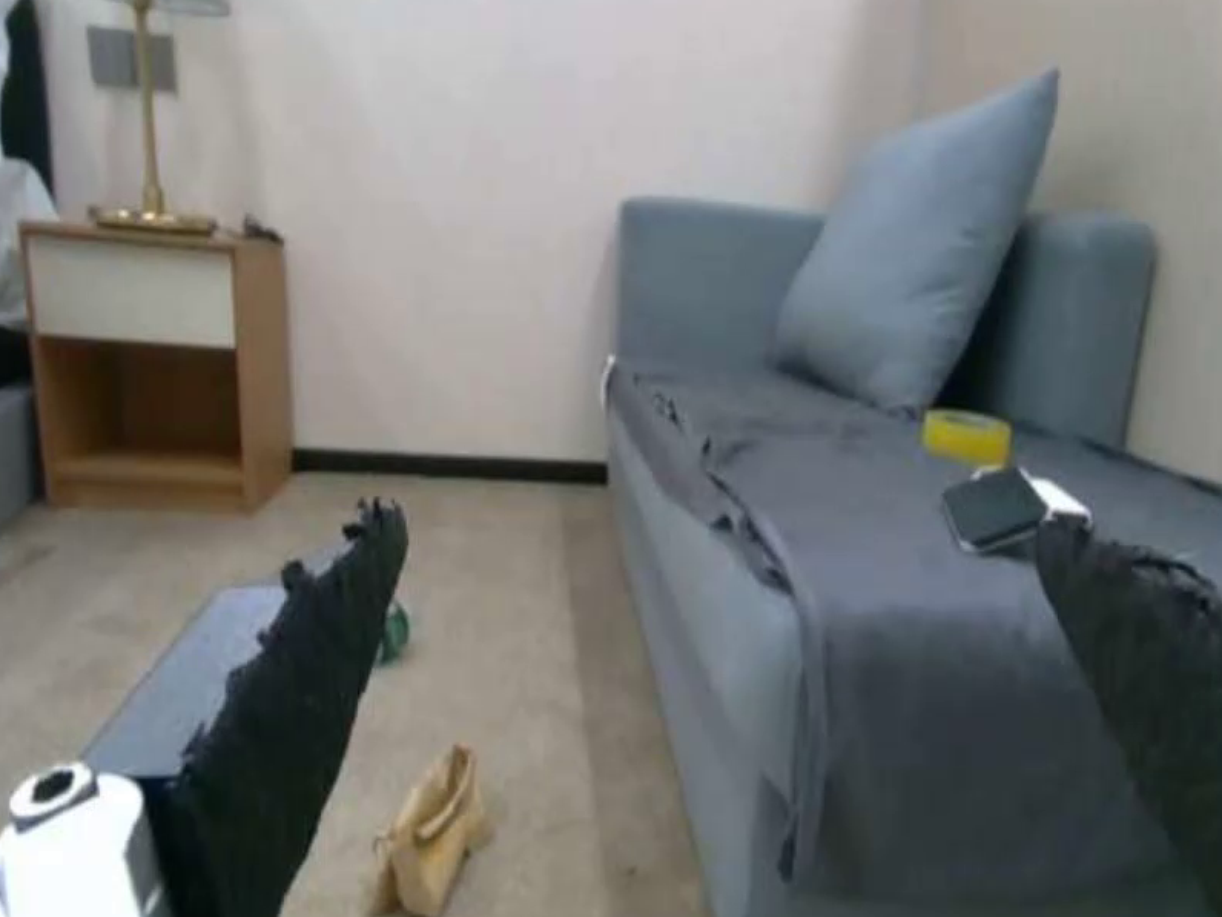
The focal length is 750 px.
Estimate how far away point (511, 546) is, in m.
1.619
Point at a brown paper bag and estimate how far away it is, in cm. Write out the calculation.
Position in the image: (439, 827)
Endpoints: (397, 817), (463, 859)
Size in pixels = √((463 - 397)² + (859 - 817)²) = 78 px
Real size ≈ 7.5 cm
Distance from the camera = focal length · real size / size in pixels = 750 · 7.5 / 78 = 72.1 cm
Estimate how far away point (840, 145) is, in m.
1.972
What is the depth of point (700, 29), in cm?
186.9
